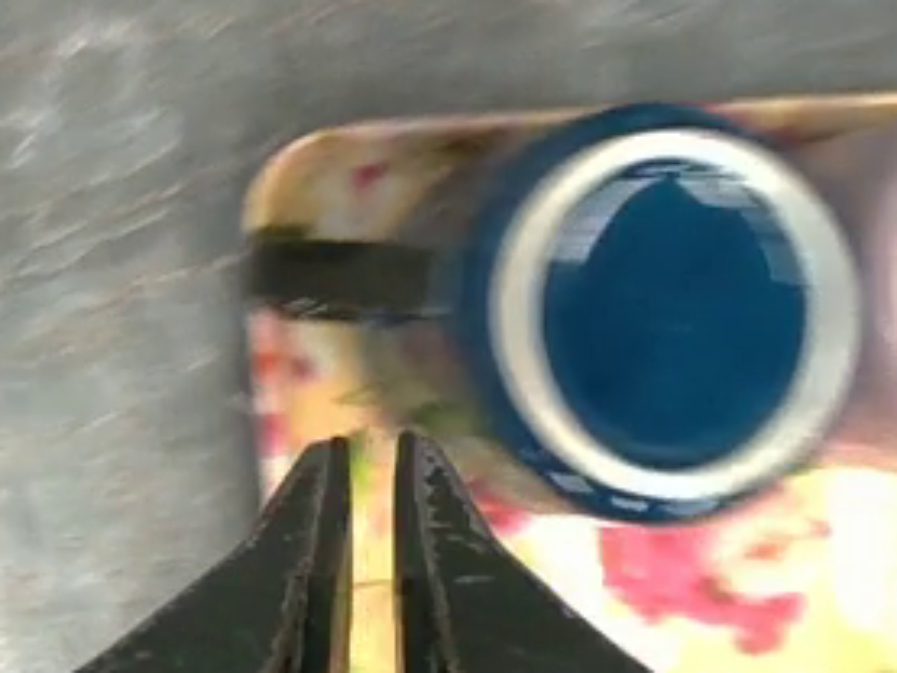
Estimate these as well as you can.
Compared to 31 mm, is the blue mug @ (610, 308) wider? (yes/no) yes
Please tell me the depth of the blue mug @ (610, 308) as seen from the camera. 23.8 cm
